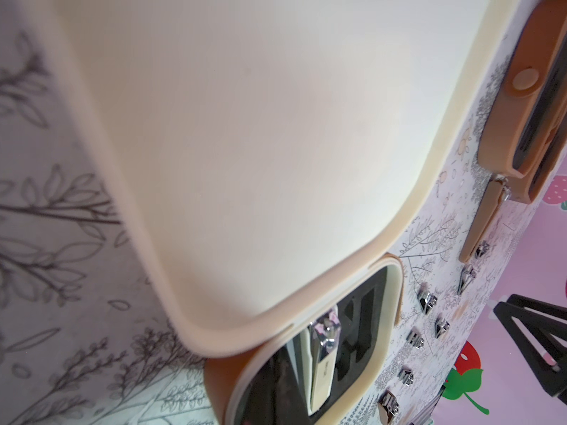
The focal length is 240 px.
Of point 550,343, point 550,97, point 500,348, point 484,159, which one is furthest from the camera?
point 500,348

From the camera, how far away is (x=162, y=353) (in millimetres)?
75

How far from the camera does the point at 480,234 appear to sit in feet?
0.811

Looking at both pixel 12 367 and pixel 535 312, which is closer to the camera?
pixel 12 367

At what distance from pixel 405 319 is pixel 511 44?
0.669 ft

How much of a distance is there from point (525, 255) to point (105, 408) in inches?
30.63

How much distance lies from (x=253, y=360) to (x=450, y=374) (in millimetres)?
752

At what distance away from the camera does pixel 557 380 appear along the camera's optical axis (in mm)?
225

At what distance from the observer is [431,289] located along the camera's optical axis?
0.235m

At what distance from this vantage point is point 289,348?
0.086 metres

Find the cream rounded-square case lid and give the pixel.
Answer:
(257, 128)

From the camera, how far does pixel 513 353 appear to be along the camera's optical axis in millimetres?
531

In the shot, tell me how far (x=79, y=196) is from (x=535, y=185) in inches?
16.48

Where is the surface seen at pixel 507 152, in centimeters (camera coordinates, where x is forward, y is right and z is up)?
(17.4, 15.9, 4.0)

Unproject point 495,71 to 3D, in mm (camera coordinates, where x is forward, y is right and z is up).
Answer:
(158, 135, 84)

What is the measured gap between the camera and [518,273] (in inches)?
21.91

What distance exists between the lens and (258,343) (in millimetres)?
80

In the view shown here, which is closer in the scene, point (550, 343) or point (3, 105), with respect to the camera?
point (3, 105)
